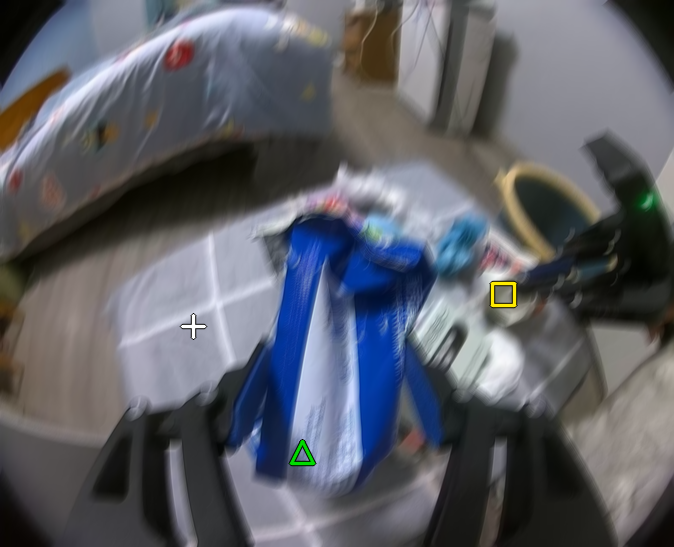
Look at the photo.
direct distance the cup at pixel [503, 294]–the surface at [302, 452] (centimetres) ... 21.3
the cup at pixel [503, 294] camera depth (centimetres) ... 20.6
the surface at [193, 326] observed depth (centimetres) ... 24.9
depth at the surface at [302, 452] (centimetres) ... 9.2
